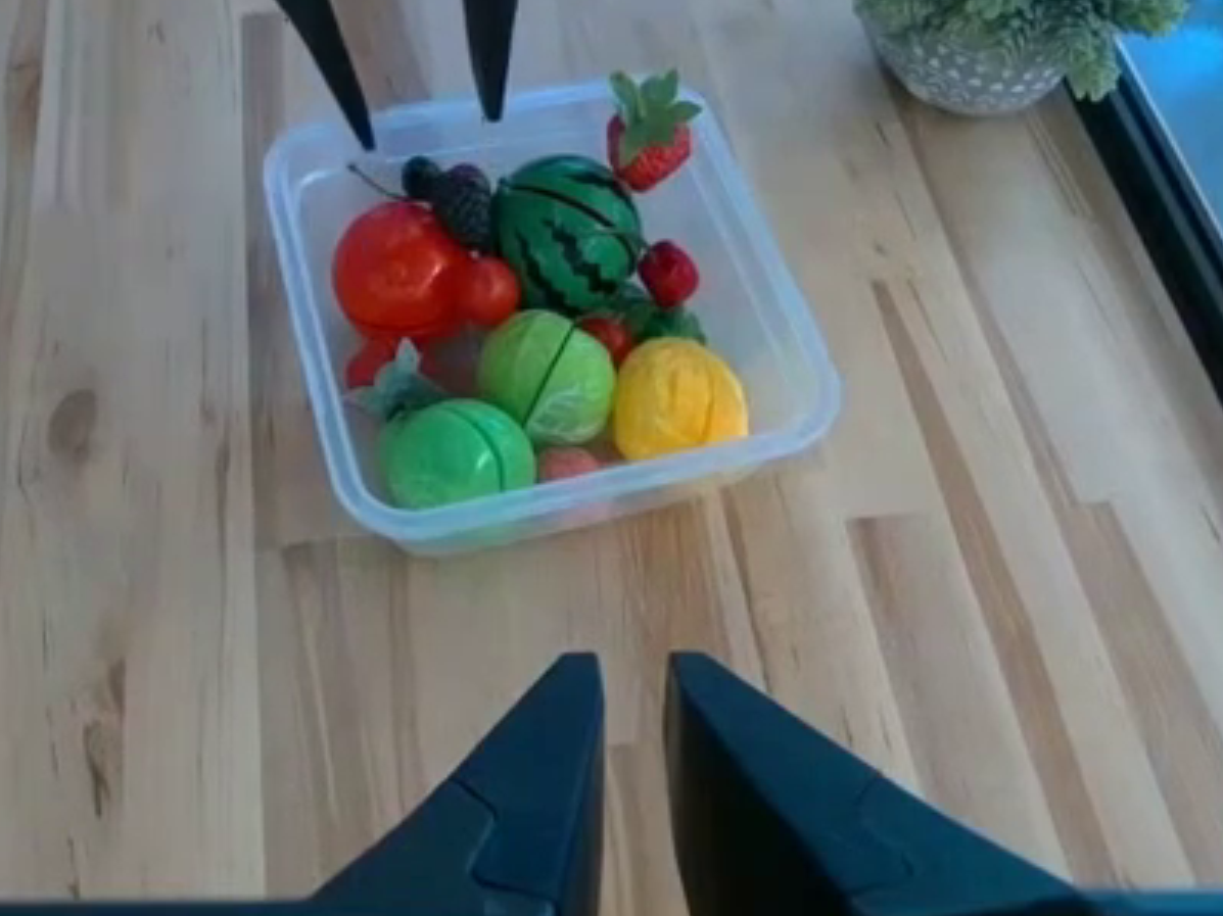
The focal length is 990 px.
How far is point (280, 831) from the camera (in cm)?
33.4
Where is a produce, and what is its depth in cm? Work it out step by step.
Location: (678, 393)
Opposite edges: (615, 407), (738, 379)
Span in pixels = √((738 − 615)² + (407 − 379)²) = 126 px
Real span ≈ 4.8 cm
Depth = focal length × real span / span in pixels = 990 × 4.8 / 126 = 37.7 cm
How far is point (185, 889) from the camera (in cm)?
32.3
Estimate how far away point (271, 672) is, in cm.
35.8
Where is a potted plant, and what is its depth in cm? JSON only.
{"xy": [985, 32], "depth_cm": 43.6}
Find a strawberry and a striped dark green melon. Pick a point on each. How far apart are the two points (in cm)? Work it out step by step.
Strawberry: pixel (651, 117), depth ≈ 38.7 cm
Striped dark green melon: pixel (565, 209), depth ≈ 37.9 cm
Difference in the image plane ≈ 5.2 cm
Depth difference = 38.7 − 37.9 = 0.8 cm
Distance = √(difference in the image plane² + depth difference²) = √(5.2² + 0.8²) = 5.3 cm
